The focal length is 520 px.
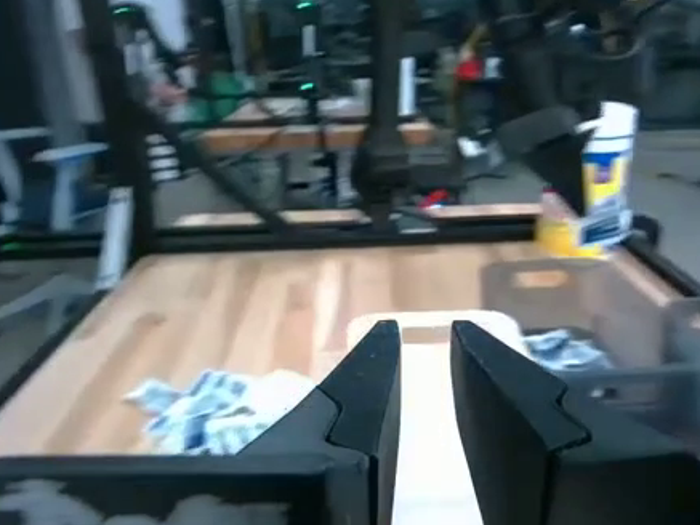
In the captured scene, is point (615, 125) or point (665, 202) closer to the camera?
point (615, 125)

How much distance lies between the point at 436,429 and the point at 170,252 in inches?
22.35

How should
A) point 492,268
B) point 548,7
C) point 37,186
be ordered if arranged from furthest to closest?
point 37,186 > point 492,268 > point 548,7

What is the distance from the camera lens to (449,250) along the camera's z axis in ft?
2.57

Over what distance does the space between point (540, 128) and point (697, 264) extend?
8.860ft

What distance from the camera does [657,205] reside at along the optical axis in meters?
3.34

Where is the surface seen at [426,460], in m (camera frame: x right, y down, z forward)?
(0.058, 0.149, 0.387)

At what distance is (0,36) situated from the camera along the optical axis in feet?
8.84

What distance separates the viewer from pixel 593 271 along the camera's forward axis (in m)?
0.55

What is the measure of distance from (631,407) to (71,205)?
220.7cm

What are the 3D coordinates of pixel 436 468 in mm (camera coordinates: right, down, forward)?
(64, 152, 378)

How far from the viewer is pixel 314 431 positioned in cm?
6.3

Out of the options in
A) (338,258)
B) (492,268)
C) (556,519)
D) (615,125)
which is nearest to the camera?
(556,519)

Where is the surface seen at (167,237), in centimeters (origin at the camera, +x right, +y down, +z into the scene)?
(-28.8, -4.0, 84.6)

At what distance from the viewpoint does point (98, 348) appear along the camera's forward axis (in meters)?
0.59

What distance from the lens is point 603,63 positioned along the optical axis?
389 mm

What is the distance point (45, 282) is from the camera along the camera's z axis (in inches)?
108.08

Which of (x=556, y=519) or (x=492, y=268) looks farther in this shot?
(x=492, y=268)

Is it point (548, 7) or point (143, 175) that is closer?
point (548, 7)

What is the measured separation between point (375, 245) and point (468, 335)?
28.07 inches

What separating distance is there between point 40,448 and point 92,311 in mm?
250

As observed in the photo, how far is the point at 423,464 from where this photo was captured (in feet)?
1.25

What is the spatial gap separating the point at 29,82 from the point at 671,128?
5382 mm
